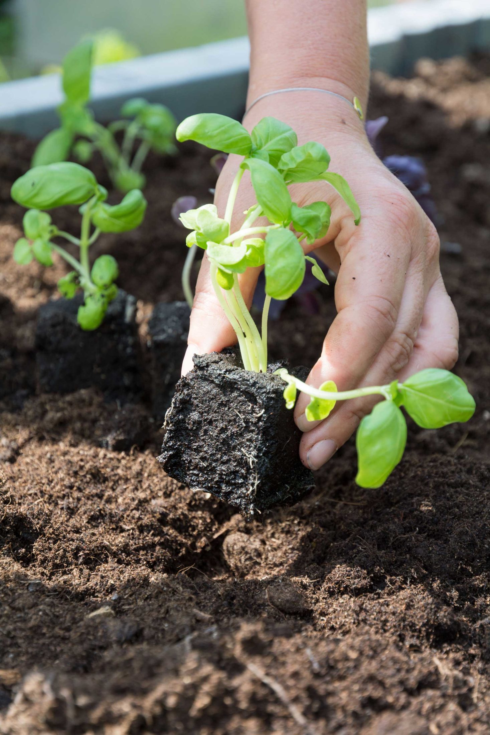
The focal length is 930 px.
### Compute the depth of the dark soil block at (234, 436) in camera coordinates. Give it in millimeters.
approximately 384 mm

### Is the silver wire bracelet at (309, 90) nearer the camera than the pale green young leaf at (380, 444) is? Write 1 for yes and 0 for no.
0

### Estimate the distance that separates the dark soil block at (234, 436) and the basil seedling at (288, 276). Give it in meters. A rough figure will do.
approximately 0.08 m

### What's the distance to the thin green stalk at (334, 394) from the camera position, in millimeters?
approximately 347 mm

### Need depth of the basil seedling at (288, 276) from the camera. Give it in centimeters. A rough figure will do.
approximately 34 cm

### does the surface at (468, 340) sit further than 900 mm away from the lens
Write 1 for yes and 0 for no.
0

